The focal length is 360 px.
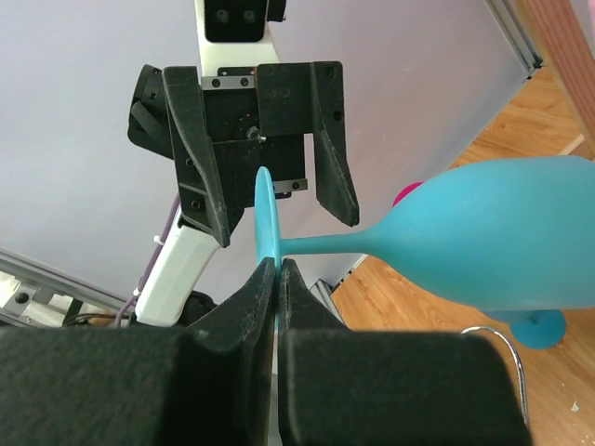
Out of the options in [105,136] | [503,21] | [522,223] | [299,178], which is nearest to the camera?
[522,223]

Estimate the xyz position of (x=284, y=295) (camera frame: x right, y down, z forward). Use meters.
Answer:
(-0.003, 0.021, 0.103)

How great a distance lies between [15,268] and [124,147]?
331 mm

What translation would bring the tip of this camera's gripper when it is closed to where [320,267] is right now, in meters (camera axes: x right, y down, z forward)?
(0.074, 0.103, 0.809)

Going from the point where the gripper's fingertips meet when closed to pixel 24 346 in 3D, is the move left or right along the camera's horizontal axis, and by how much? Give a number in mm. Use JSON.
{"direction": "left", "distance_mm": 18}

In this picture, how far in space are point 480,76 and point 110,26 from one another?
76.2 centimetres

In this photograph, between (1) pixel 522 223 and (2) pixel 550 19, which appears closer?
(1) pixel 522 223

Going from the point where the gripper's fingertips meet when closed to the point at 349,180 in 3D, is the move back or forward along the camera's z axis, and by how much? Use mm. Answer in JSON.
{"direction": "forward", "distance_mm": 70}

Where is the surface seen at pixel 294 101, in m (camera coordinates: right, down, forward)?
(0.000, -0.085, 0.258)

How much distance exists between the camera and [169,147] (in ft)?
1.057

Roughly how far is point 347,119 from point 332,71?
1.812 feet

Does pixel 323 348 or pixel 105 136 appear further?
pixel 105 136

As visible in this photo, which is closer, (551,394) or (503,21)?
(551,394)

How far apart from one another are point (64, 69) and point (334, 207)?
60.4cm

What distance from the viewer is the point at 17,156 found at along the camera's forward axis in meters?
0.643

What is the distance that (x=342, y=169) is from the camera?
0.223 m

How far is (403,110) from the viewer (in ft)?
2.647

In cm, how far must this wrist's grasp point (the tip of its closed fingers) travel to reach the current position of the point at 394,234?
6.0

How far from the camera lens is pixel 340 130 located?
24.1 centimetres

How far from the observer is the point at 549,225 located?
0.499ft

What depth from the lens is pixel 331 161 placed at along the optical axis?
23.0 cm

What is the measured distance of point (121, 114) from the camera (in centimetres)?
65.7

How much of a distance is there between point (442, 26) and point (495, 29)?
0.131m

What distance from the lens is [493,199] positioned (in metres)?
0.160

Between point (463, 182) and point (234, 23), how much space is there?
181mm

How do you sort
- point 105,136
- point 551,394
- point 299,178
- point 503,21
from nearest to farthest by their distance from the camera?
point 299,178 → point 551,394 → point 105,136 → point 503,21

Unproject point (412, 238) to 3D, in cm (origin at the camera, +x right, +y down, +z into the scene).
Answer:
(5.4, 0.8, 16.6)
